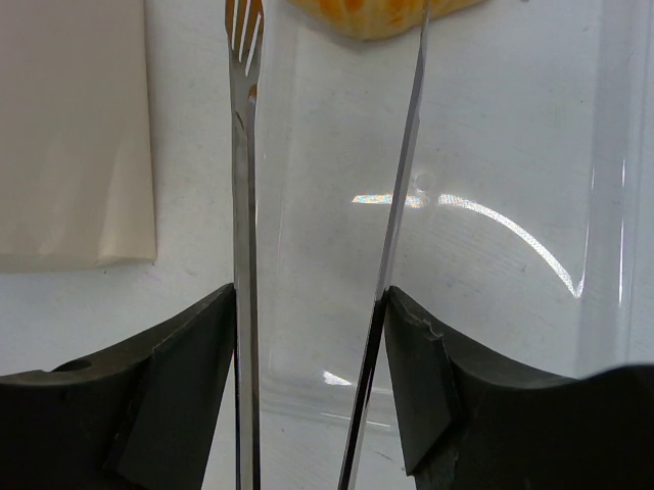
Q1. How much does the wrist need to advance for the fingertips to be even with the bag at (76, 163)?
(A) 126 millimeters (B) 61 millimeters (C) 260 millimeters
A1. (A)

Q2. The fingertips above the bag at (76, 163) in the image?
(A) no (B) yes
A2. (A)

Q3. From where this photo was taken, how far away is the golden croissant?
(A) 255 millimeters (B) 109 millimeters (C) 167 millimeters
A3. (A)

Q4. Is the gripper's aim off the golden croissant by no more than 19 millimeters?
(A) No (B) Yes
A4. (A)

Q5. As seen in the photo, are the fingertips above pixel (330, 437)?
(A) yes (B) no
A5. (A)

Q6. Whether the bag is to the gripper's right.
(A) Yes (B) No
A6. (B)

